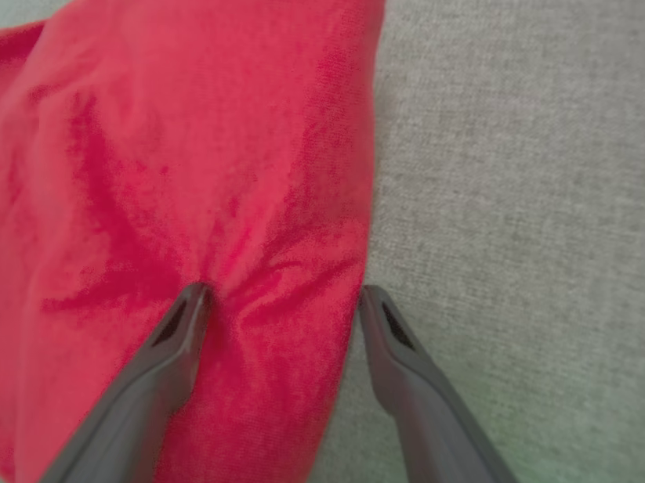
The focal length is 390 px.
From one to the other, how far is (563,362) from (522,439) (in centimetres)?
2.0

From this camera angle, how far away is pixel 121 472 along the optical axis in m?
0.056

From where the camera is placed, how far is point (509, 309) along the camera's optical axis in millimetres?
95

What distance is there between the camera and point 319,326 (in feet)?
0.340

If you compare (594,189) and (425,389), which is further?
(594,189)

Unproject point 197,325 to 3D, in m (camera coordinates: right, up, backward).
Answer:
(-0.031, -0.020, -0.091)

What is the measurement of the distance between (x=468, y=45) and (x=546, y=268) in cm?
7.0

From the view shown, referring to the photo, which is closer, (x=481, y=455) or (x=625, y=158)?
(x=481, y=455)

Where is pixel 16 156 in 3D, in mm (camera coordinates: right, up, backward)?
(-110, 31, -130)

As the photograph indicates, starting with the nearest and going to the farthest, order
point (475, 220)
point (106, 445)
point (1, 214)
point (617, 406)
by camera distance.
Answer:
point (106, 445)
point (617, 406)
point (475, 220)
point (1, 214)

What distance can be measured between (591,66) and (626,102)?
14mm

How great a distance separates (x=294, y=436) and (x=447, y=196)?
0.246ft

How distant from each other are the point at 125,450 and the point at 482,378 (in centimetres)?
7.8

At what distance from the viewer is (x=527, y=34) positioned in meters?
0.118

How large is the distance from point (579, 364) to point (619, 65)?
0.255 feet

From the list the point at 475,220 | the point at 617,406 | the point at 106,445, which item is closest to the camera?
the point at 106,445

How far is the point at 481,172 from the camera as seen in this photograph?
0.107 metres

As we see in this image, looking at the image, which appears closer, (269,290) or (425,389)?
(425,389)

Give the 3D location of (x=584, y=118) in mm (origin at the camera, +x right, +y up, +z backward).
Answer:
(66, 31, -104)

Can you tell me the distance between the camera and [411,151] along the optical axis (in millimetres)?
115

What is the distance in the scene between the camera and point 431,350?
97 millimetres

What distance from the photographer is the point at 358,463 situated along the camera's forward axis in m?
0.094

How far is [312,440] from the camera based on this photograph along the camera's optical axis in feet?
0.319
